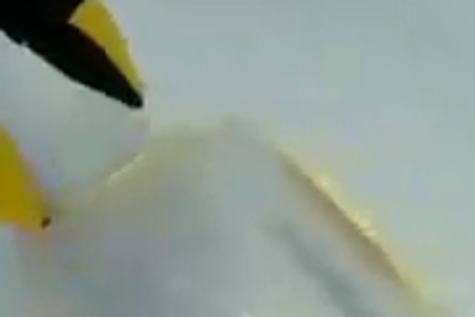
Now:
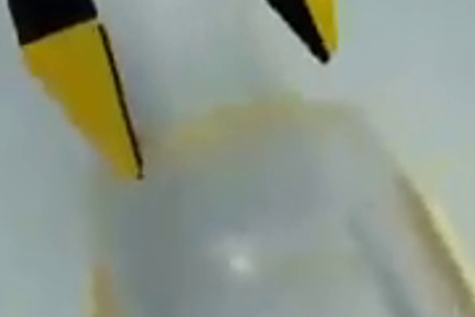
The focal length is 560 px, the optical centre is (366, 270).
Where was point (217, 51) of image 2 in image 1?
[111, 112]
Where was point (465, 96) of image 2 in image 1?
[346, 80]
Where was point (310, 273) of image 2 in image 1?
[240, 278]
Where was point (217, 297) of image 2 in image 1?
out of view
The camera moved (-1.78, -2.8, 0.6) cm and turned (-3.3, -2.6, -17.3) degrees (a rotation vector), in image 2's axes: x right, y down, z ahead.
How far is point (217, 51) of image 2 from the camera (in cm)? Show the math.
In image 1: (111, 112)
Lens distortion: too large to triangulate
Estimated depth ≈ 31.5 cm
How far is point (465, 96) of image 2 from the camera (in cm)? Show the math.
In image 1: (346, 80)
Lens distortion: too large to triangulate
Estimated depth ≈ 30.7 cm
